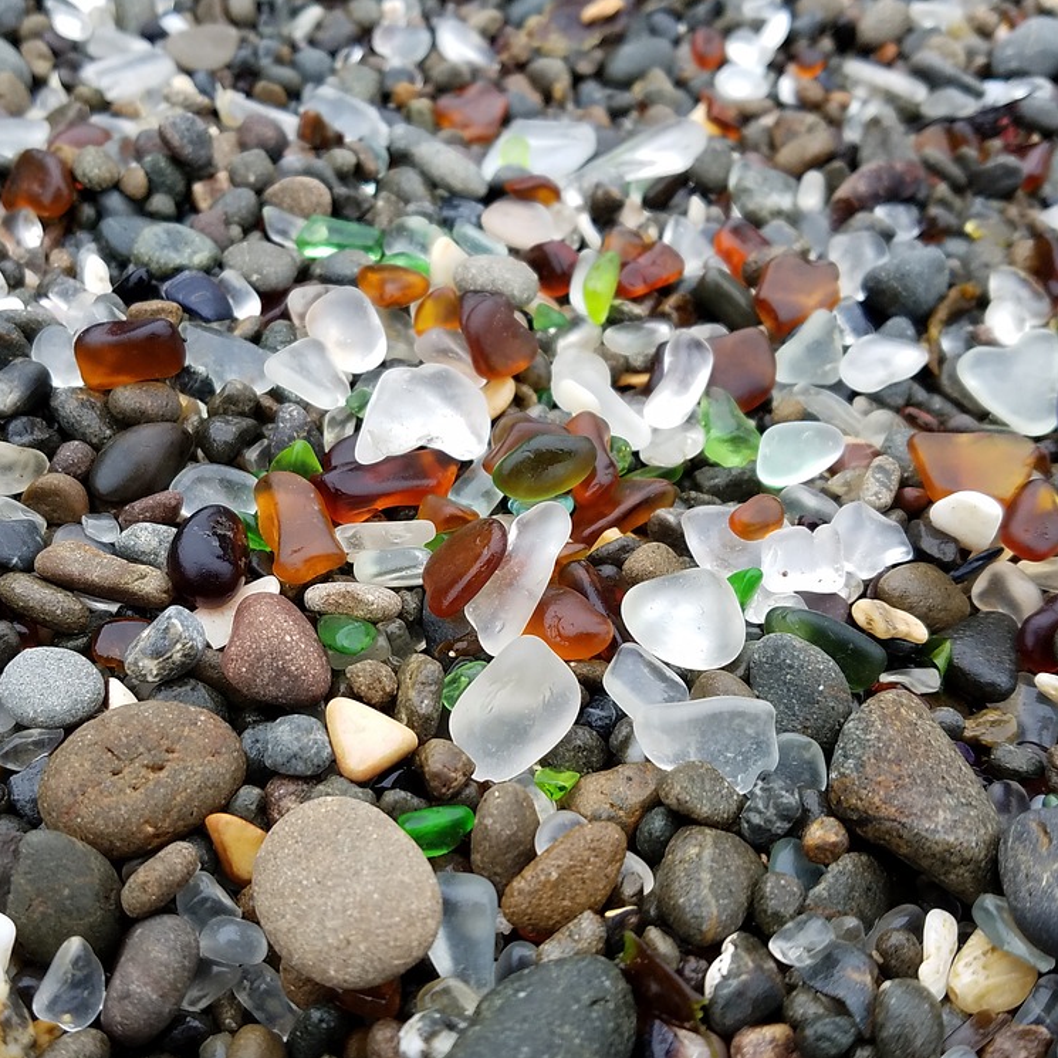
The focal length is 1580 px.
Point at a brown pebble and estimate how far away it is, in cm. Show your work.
Position in the image: (565, 881)
Endpoints: (513, 925), (624, 832)
Size in pixels = sqrt((624 - 513)^2 + (925 - 832)^2) = 145 px
Real size ≈ 1.7 cm
Depth = focal length * real size / size in pixels = 1580 * 1.7 / 145 = 18.5 cm
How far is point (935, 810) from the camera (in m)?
0.19
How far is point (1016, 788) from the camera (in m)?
0.20
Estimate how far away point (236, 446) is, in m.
0.23
